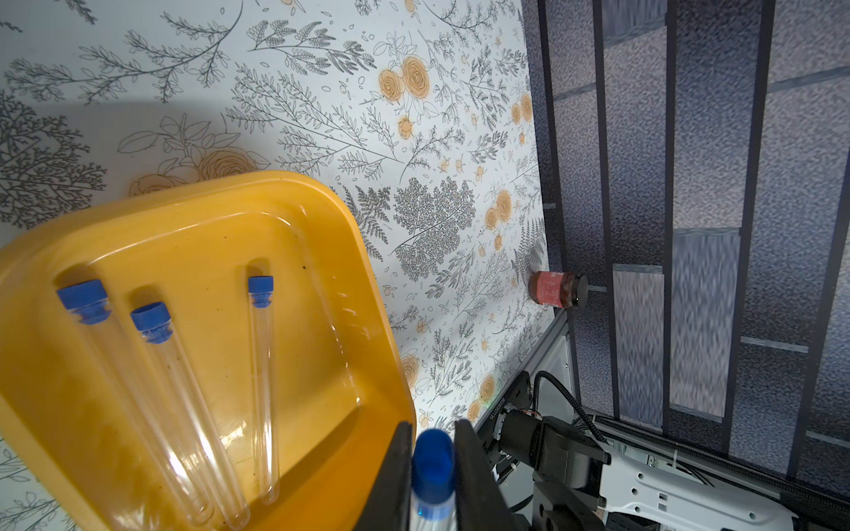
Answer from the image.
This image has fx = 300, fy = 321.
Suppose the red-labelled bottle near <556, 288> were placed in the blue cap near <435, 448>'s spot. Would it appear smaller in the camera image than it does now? no
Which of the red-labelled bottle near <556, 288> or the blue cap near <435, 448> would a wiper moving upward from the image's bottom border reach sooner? the blue cap
